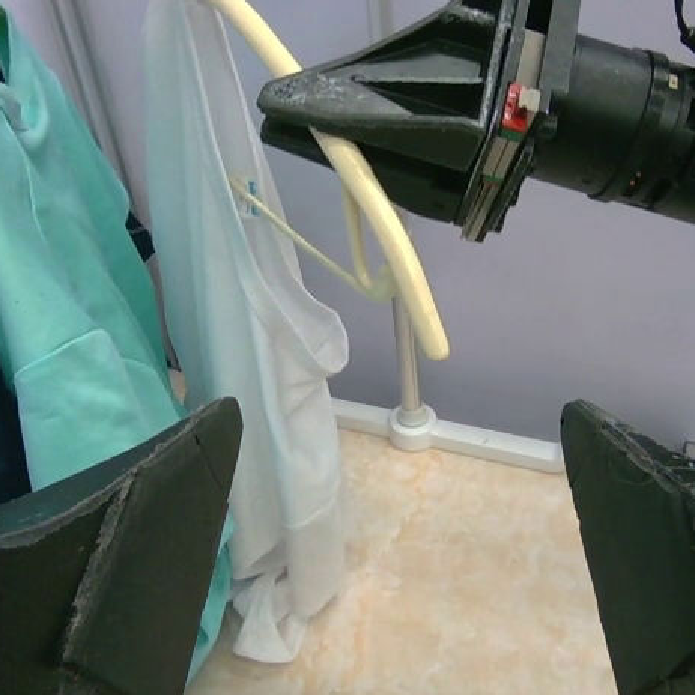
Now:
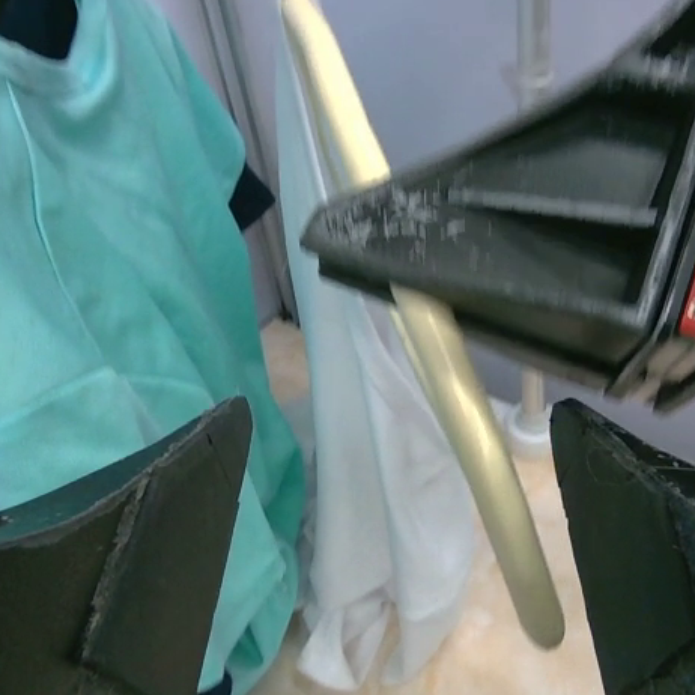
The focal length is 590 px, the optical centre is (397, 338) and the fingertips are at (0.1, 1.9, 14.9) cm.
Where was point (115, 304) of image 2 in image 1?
[88, 291]
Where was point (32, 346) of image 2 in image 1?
[55, 303]
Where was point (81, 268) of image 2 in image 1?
[65, 261]
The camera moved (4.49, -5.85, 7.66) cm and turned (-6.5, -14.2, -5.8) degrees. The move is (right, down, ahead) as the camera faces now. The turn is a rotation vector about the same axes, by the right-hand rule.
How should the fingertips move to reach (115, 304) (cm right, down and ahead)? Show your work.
Same point in image 1: (88, 291)
Lens distortion: small
With the camera's turn undone = (88, 291) rotated by (6.5, 14.2, 5.8) degrees = (261, 208)
Disparity in x = 261 - 115 = 146 px
Pixels from centre = 261 - 397 = -136 px
Depth = (focal length * move right - pixels from centre * move ahead) / disparity = (590 * 4.49 - (-136) * 7.66) / 146 = (2649.1 - (-1041.76)) / 146 = 3690.86 / 146 = 25.3 cm
Right of the camera = (x - centre x) * depth / focal length = (115 - 397) * 25.3 / 590 = -12.1 cm
Down from the camera = (y - centre y) * depth / focal length = (304 - 338) * 25.3 / 590 = -1.5 cm
From the fingertips = (right, down, depth) - fingertips = (-12.1, -1.5, 25.3) - (0.1, 1.9, 14.9) = (-12.2, -3.4, 10.4) cm
Would closing now pinch that exact spot? no
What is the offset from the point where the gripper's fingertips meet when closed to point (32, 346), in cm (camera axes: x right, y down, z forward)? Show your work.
Same point in image 1: (55, 303)
Lens distortion: small
With the camera's turn undone = (55, 303) rotated by (6.5, 14.2, 5.8) degrees = (233, 217)
Disparity in x = 233 - 32 = 201 px
Pixels from centre = 233 - 397 = -164 px
Depth = (focal length * move right - pixels from centre * move ahead) / disparity = (590 * 4.49 - (-164) * 7.66) / 201 = (2649.1 - (-1256.24)) / 201 = 3905.34 / 201 = 19.4 cm
Right of the camera = (x - centre x) * depth / focal length = (32 - 397) * 19.4 / 590 = -12.0 cm
Down from the camera = (y - centre y) * depth / focal length = (346 - 338) * 19.4 / 590 = 0.3 cm
From the fingertips = (right, down, depth) - fingertips = (-12.0, 0.3, 19.4) - (0.1, 1.9, 14.9) = (-12.1, -1.6, 4.5) cm
Would closing now pinch that exact spot? no
